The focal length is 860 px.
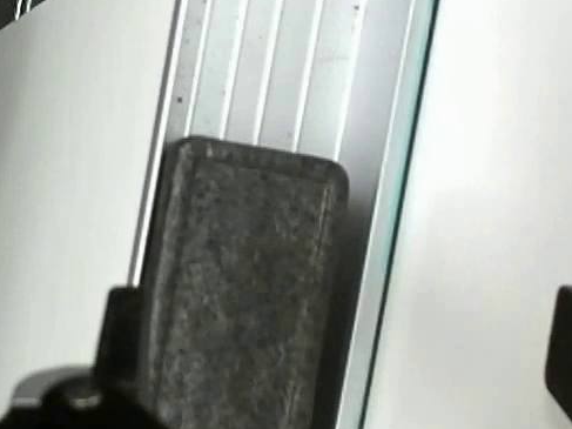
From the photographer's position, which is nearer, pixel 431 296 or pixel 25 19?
pixel 431 296

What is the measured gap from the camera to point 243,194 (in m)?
0.228

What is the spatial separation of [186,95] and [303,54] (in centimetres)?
4.4

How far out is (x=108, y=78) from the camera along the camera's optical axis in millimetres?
597

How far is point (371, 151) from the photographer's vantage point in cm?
26.5

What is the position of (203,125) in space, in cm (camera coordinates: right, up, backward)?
(-2.5, 2.7, -26.1)

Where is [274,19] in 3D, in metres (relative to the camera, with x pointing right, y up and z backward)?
(-0.004, 0.061, -0.272)

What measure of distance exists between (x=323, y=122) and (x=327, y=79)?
14mm

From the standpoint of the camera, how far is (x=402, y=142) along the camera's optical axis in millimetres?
259

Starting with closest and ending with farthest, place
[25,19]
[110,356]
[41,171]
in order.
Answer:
[110,356] → [41,171] → [25,19]

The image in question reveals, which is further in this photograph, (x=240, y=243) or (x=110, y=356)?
(x=240, y=243)

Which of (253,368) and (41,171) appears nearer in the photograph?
(253,368)

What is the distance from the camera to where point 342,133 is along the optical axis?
282 mm

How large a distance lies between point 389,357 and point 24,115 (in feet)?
2.188

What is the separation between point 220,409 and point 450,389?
60 mm

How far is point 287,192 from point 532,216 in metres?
0.062

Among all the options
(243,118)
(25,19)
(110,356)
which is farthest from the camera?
(25,19)

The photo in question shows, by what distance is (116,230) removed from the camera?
20.73 inches

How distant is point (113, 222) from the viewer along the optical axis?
0.534 meters

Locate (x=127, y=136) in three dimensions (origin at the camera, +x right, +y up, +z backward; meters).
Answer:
(-0.101, 0.049, -0.539)

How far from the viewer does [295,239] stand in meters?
0.238

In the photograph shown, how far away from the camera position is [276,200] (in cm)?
23.4

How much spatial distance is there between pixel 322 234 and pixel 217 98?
0.055m
